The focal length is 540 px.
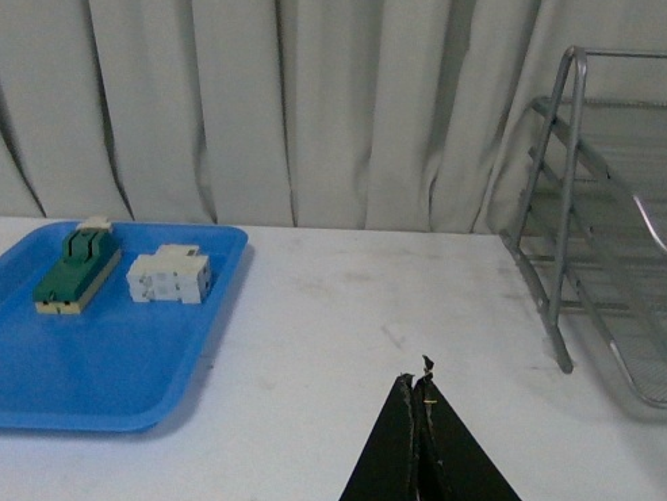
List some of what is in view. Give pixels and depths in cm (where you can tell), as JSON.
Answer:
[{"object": "rack", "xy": [575, 202]}, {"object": "green-topped block", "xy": [76, 267], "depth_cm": 58.3}, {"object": "white block", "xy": [171, 275], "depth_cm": 56.5}, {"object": "flat blue tray", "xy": [6, 364], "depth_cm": 49.9}]

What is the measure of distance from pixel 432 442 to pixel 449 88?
23.61 inches

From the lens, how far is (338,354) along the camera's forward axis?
0.512m

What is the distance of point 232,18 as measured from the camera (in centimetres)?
58.7

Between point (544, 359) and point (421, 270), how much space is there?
189 millimetres

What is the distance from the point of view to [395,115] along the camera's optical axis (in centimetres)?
63.2

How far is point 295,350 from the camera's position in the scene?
51.9cm

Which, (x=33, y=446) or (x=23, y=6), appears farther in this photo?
(x=23, y=6)

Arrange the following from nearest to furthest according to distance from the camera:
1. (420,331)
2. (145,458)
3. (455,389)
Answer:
(145,458), (455,389), (420,331)

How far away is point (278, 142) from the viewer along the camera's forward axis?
0.665 m

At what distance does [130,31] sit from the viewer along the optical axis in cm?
60.8

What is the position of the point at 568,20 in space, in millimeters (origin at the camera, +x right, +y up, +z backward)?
(251, 244, -566)

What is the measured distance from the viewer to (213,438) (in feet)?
1.392

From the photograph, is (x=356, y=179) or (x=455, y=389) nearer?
(x=455, y=389)

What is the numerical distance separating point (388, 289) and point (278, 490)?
0.920 ft

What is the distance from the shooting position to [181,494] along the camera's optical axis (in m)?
0.380

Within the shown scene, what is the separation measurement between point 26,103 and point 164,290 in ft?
0.997

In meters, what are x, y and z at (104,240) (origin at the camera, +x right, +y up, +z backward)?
(-0.259, 0.011, -0.621)
